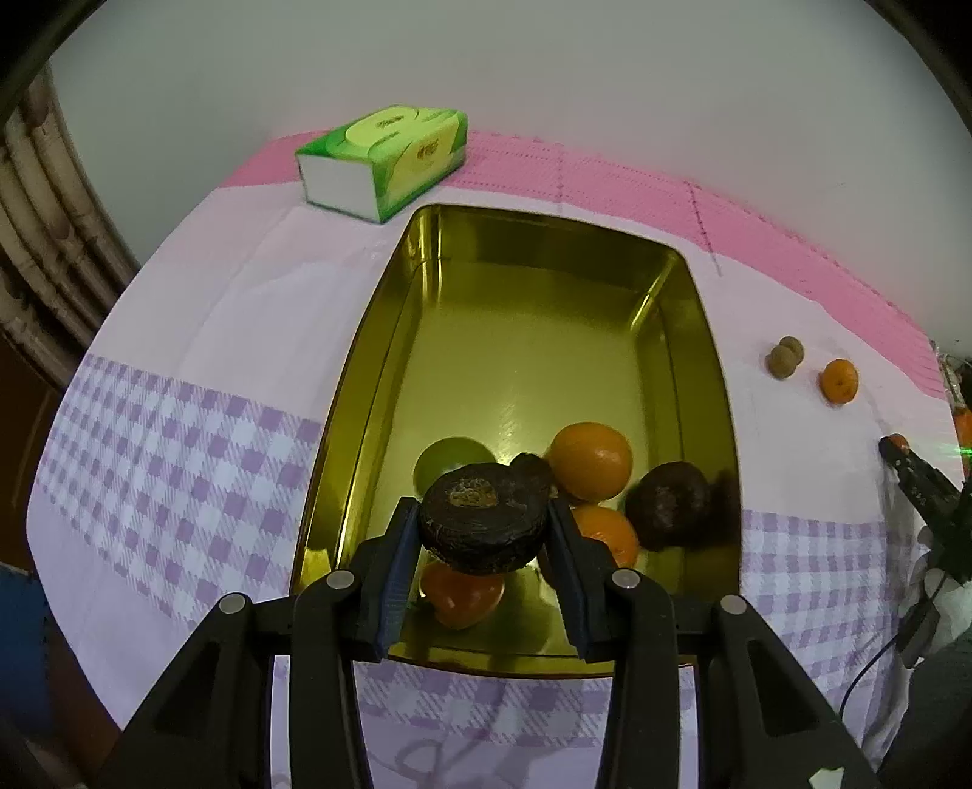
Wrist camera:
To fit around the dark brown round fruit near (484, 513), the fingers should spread 36 mm.
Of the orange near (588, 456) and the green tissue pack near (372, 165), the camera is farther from the green tissue pack.
